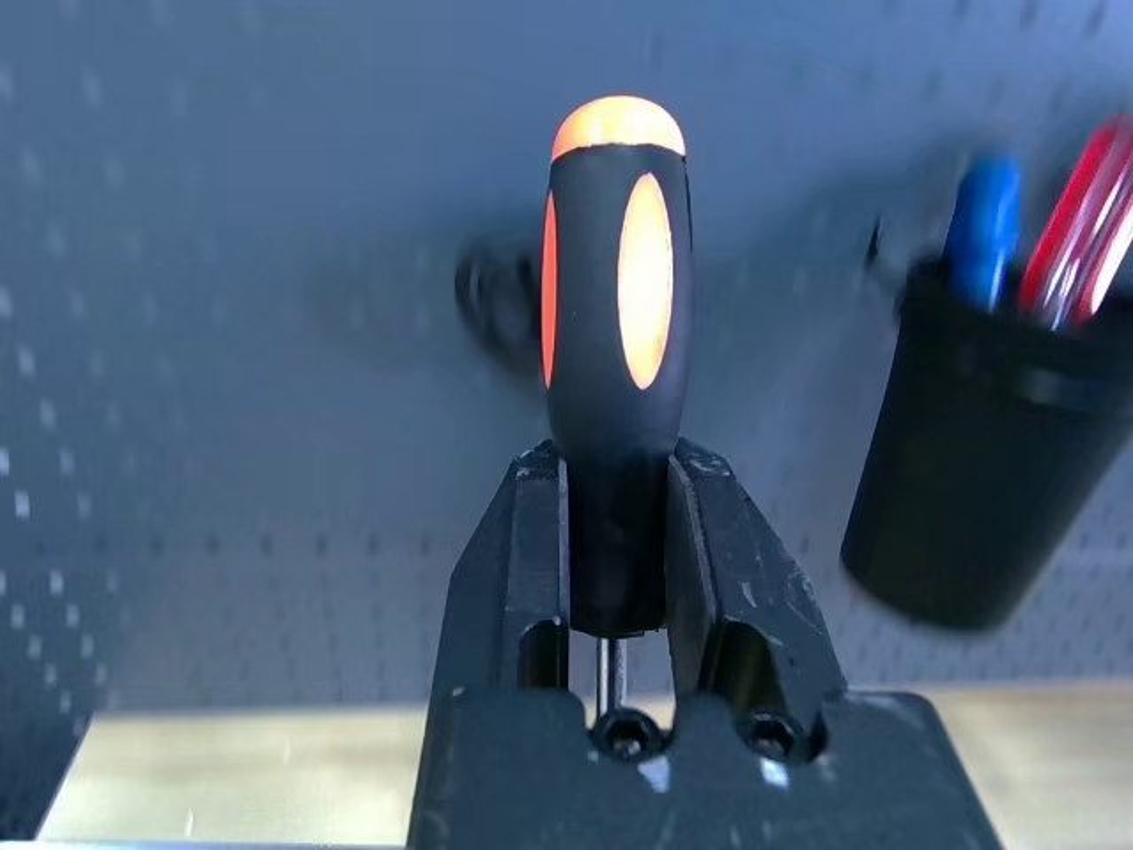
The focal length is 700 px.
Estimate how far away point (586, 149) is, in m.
0.11
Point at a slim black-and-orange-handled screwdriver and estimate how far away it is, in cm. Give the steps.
Location: (615, 328)
Endpoints: (616, 98), (616, 638)
Span in the image = 638 − 98 = 540 px
Physical span ≈ 9.0 cm
Distance from the camera = focal length × physical span ÷ span in the image = 700 × 9.0 ÷ 540 = 11.7 cm
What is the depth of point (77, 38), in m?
0.20
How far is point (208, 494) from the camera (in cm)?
30.3
